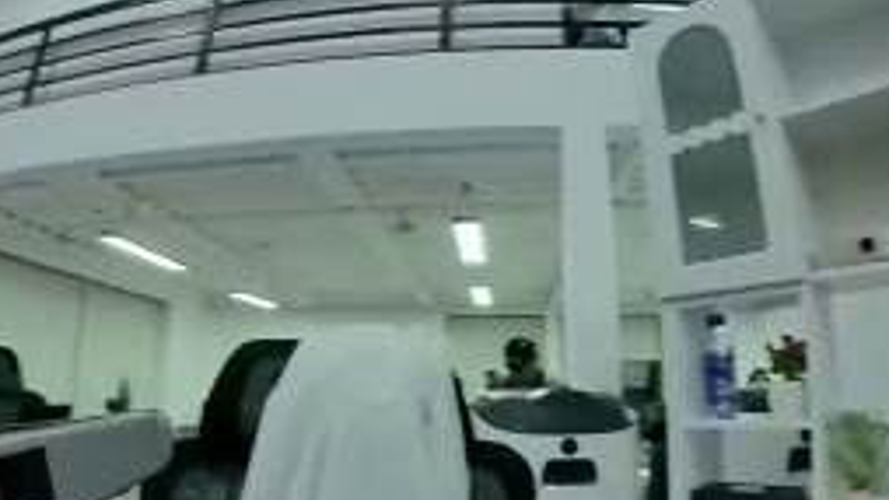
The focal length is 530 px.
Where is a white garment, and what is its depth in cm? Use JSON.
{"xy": [362, 442], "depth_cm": 58.4}
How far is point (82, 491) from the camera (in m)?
0.150
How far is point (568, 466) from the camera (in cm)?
144.9
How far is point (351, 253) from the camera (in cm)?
481.1
